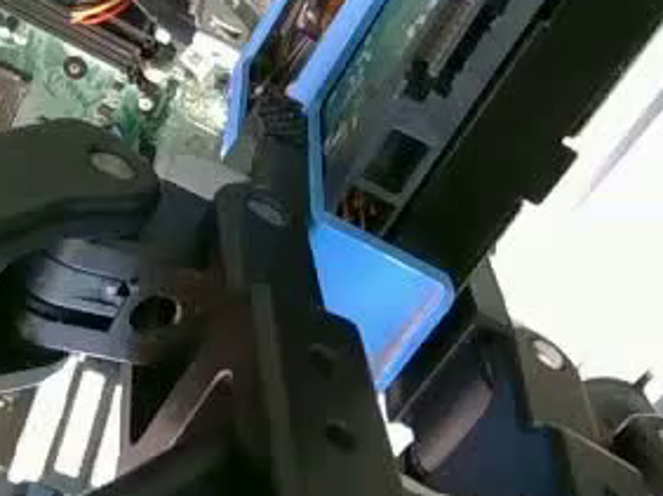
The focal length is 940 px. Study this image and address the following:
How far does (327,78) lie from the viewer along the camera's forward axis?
0.15 metres

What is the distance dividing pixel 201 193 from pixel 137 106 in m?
0.37

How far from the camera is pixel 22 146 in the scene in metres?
0.10

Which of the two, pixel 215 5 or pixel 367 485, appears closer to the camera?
pixel 367 485

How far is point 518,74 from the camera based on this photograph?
0.399 ft

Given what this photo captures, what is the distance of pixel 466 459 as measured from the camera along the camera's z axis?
120 mm

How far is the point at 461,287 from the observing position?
13.6 centimetres

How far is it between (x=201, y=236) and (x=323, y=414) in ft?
0.13

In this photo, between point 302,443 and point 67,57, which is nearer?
point 302,443

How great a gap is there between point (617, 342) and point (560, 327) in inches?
1.52

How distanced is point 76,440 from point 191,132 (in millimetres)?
179

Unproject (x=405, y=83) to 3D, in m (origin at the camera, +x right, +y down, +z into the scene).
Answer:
(0.010, -0.022, 0.125)

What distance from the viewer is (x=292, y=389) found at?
0.08m

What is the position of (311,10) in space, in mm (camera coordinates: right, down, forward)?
(-4, -45, 180)

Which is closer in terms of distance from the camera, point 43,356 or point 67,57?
point 43,356

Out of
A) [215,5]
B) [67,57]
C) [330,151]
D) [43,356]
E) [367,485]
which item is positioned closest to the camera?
[367,485]

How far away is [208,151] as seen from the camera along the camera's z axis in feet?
1.59

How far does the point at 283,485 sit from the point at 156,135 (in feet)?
1.40

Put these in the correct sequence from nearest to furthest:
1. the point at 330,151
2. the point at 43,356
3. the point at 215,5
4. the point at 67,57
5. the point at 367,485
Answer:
the point at 367,485 → the point at 43,356 → the point at 330,151 → the point at 215,5 → the point at 67,57

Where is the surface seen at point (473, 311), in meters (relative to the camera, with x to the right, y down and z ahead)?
(0.020, 0.009, 0.133)

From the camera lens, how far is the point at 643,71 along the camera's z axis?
1.606 ft

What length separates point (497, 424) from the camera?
11.6 cm
